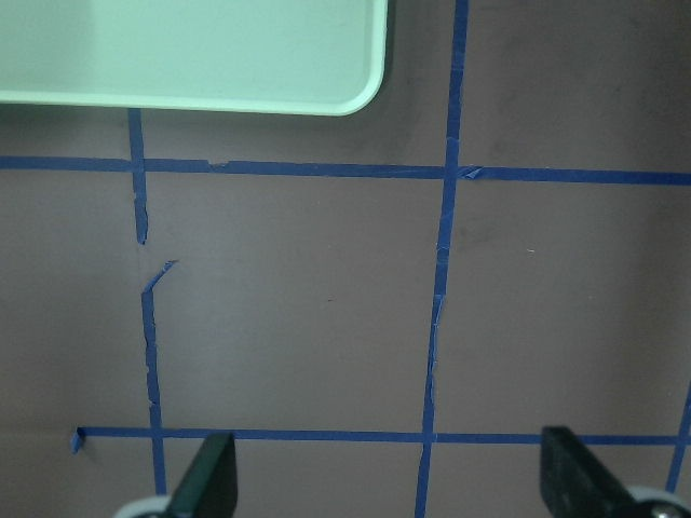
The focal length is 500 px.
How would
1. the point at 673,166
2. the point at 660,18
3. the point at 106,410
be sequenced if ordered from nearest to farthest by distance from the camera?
the point at 660,18
the point at 673,166
the point at 106,410

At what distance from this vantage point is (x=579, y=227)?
1.346 ft

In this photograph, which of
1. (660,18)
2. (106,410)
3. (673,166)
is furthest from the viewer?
(106,410)

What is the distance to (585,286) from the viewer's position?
0.424 metres

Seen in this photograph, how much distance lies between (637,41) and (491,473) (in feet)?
1.270

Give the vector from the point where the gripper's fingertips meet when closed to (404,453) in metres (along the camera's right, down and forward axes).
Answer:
(0.041, 0.122, 0.305)

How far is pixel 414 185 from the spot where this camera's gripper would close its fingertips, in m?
0.268

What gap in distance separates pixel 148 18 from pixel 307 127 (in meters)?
0.136

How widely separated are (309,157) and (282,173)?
0.97 inches

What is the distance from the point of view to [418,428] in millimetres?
458

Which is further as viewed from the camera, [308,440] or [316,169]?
[308,440]

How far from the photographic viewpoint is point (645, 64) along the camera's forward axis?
14.84 inches

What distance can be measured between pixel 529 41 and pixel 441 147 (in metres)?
0.099

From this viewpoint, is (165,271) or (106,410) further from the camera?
(106,410)

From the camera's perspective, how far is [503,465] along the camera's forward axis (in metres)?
0.471

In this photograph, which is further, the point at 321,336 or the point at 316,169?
the point at 321,336

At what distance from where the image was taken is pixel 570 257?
41.7 cm

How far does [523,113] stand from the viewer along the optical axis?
38.5 centimetres

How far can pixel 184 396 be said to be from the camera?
0.444 m

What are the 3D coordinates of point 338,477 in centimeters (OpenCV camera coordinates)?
(-0.8, 20.4, 47.0)

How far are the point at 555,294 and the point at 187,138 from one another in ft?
1.070

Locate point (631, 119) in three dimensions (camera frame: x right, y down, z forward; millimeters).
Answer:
(221, -110, 388)

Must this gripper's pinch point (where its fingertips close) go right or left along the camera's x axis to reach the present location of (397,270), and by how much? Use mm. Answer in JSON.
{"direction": "right", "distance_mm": 30}

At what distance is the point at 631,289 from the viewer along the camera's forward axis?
0.426m

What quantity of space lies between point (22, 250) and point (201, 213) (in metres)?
0.150

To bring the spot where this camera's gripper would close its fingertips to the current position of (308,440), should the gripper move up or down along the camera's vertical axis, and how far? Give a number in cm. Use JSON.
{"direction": "down", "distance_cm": 10.7}

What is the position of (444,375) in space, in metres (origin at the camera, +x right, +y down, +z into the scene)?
(0.086, 0.101, 0.444)
